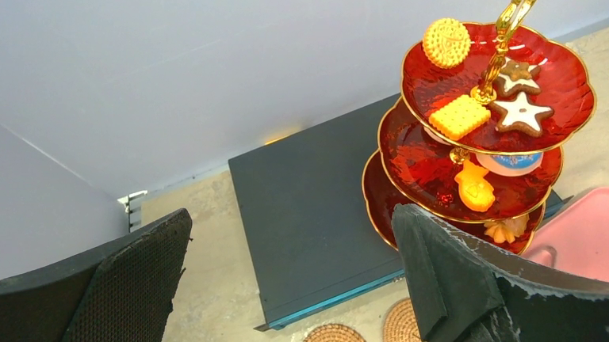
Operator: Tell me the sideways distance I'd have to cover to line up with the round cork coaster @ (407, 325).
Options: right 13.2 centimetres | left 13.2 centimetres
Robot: right 13.2 centimetres
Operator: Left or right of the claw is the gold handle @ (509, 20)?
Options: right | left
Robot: right
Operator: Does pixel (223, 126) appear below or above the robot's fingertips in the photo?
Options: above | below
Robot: above
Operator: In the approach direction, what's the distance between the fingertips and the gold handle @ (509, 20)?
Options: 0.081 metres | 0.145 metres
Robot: 0.145 metres
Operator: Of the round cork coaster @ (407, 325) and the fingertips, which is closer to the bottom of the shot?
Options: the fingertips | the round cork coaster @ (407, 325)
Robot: the round cork coaster @ (407, 325)
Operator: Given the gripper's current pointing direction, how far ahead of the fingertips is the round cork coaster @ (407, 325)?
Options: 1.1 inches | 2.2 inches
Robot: 2.2 inches
